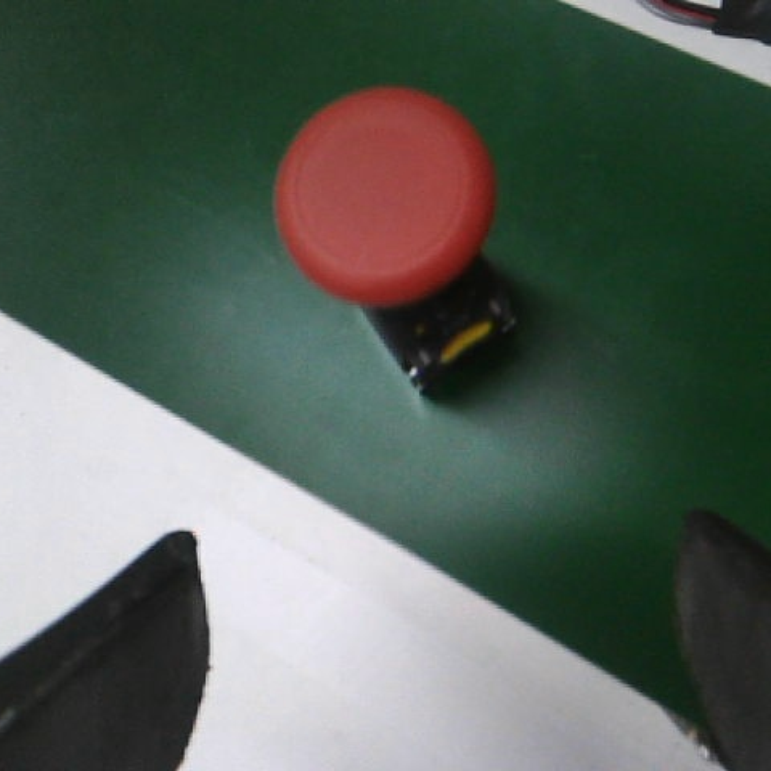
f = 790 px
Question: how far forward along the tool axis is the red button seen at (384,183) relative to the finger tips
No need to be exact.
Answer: 4 centimeters

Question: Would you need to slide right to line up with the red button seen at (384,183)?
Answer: No

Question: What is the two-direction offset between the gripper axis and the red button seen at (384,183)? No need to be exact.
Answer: Left by 1 centimeter, then up by 5 centimeters

